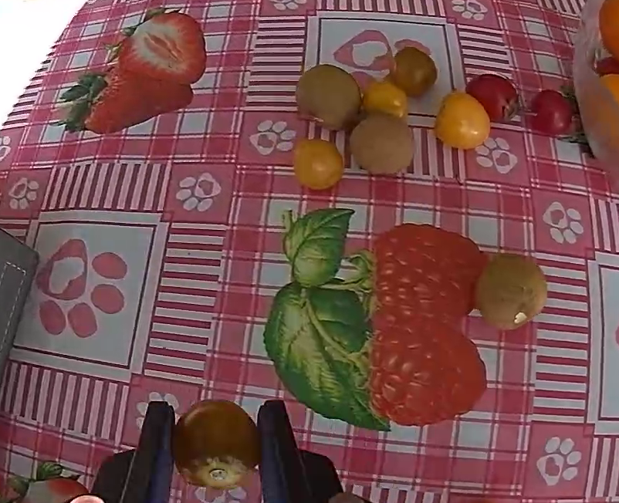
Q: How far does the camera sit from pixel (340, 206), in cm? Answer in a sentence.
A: Pixel (340, 206) lies at roughly 19.0 centimeters from the camera.
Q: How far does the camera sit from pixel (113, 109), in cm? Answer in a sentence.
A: Pixel (113, 109) lies at roughly 21.8 centimeters from the camera.
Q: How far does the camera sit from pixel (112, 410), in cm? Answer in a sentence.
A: Pixel (112, 410) lies at roughly 16.9 centimeters from the camera.
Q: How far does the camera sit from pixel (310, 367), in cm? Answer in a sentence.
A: Pixel (310, 367) lies at roughly 16.9 centimeters from the camera.
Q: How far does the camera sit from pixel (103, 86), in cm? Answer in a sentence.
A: Pixel (103, 86) lies at roughly 22.6 centimeters from the camera.
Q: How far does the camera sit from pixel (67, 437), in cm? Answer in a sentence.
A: Pixel (67, 437) lies at roughly 16.5 centimeters from the camera.
